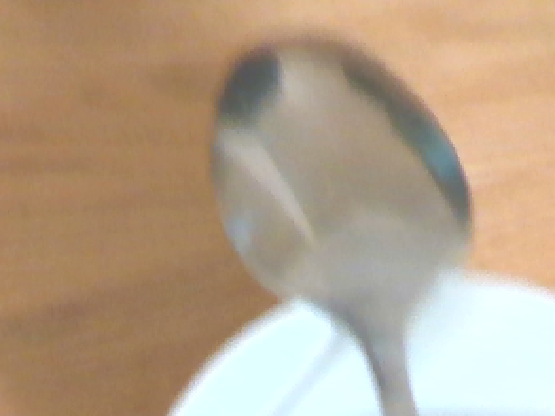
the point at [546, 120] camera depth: 303 millimeters
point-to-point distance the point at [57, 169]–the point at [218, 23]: 58 millimeters
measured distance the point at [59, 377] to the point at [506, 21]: 149 millimeters
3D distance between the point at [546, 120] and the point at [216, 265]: 95 millimeters
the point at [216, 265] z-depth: 278 millimeters
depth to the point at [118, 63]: 293 millimeters
